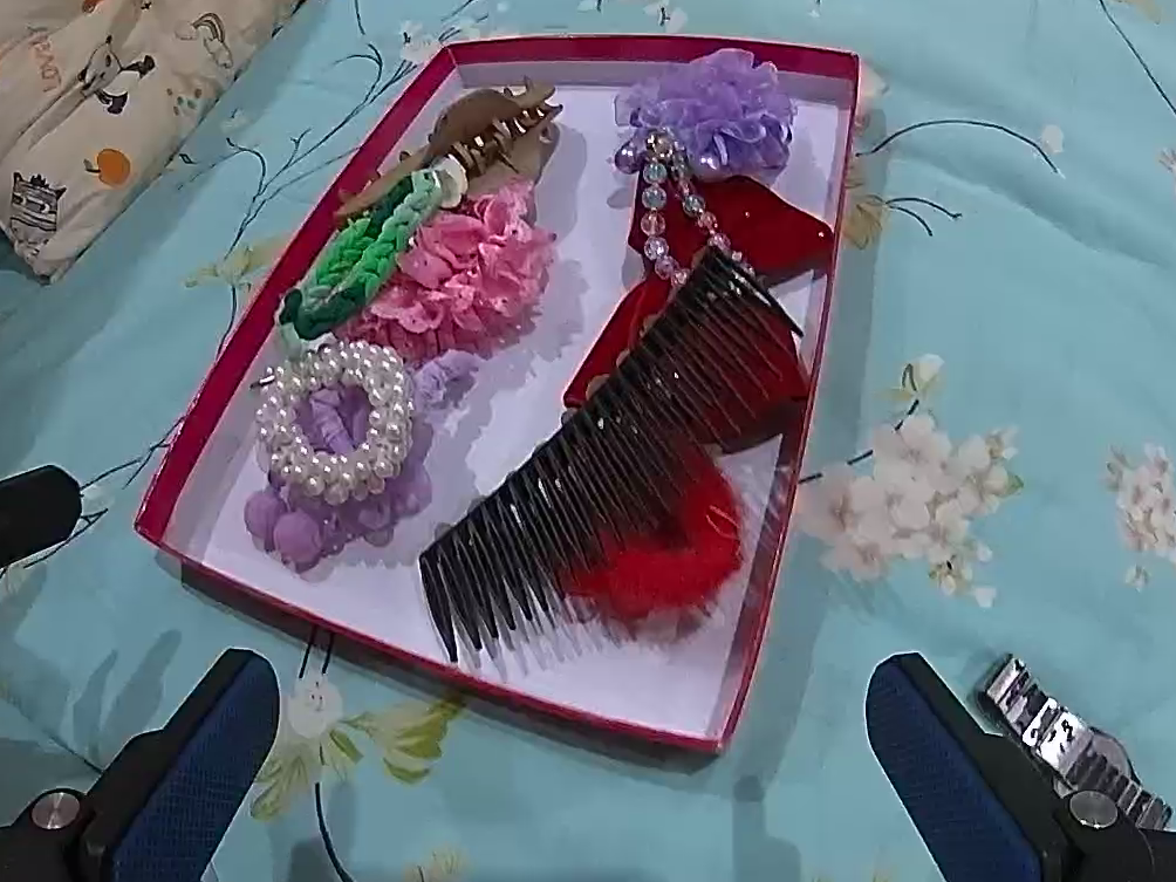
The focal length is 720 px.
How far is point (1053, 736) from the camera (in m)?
0.157
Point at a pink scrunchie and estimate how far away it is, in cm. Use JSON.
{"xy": [471, 272], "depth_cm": 24.8}
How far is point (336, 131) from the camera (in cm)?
36.0
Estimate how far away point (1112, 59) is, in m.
0.239
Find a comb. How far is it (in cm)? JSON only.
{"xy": [712, 373], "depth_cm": 18.7}
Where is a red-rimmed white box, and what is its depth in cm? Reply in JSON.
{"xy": [672, 684], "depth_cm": 19.1}
